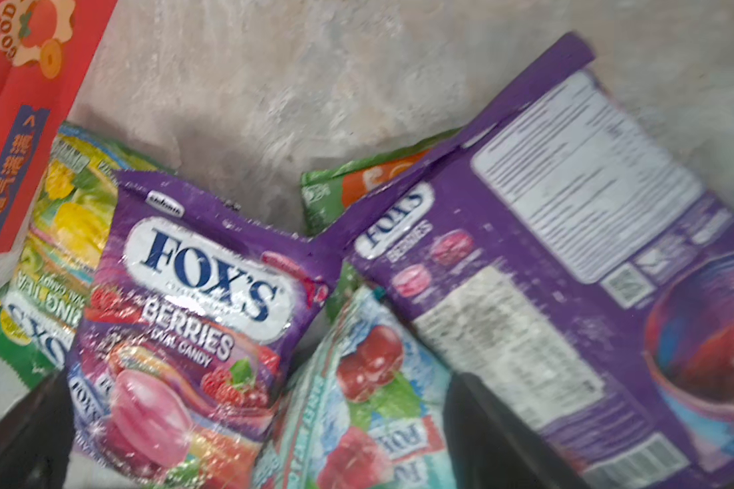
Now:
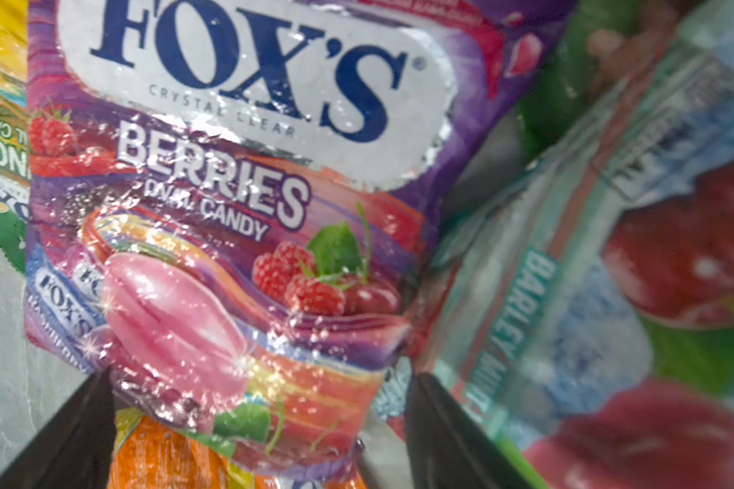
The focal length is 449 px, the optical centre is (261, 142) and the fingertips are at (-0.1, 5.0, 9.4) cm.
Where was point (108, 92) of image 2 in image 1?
[145, 282]
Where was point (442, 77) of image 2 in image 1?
[290, 298]
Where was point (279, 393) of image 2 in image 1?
[205, 455]
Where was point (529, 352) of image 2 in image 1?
[315, 422]
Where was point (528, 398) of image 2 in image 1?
[316, 447]
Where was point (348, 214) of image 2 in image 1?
[249, 354]
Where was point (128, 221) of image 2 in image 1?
[137, 351]
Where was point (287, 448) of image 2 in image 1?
out of view
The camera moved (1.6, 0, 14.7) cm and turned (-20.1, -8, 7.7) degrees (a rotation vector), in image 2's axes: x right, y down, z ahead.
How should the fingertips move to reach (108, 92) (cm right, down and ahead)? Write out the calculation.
Match in image 1: (145, 282)
Lens distortion: small
Without the rotation = (145, 282) rotated by (20.1, 8, -7.7) degrees = (222, 128)
Disparity in x = 222 - 108 = 114 px
Pixels from centre = 222 - 261 = -39 px
Depth = (focal length · move right - pixels from centre · move ahead) / disparity = (449 · 1.6 - (-39) · 14.7) / 114 = (718.4 - (-573.3)) / 114 = 1291.7 / 114 = 11.3 cm
Right of the camera = (x - centre x) · depth / focal length = (108 - 261) · 11.3 / 449 = -3.9 cm
Down from the camera = (y - centre y) · depth / focal length = (92 - 142) · 11.3 / 449 = -1.3 cm
Offset = (right, down, depth) - fingertips = (-3.9, -1.3, 11.3) - (-0.1, 5.0, 9.4) = (-3.8, -6.3, 1.9) cm
Would closing now pinch that exact spot? no
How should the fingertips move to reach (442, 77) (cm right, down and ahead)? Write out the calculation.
Match in image 1: (290, 298)
Lens distortion: small
Without the rotation = (290, 298) rotated by (20.1, 8, -7.7) degrees = (361, 127)
Disparity in x = 361 - 442 = -81 px
Pixels from centre = 361 - 261 = 100 px
Depth = (focal length · move right - pixels from centre · move ahead) / disparity = (449 · 1.6 - 100 · 14.7) / (-81) = (718.4 - 1470) / (-81) = -751.6 / (-81) = 9.3 cm
Right of the camera = (x - centre x) · depth / focal length = (442 - 261) · 9.3 / 449 = 3.7 cm
Down from the camera = (y - centre y) · depth / focal length = (77 - 142) · 9.3 / 449 = -1.3 cm
Offset = (right, down, depth) - fingertips = (3.7, -1.3, 9.3) - (-0.1, 5.0, 9.4) = (3.8, -6.3, -0.1) cm
Would closing now pinch that exact spot? no
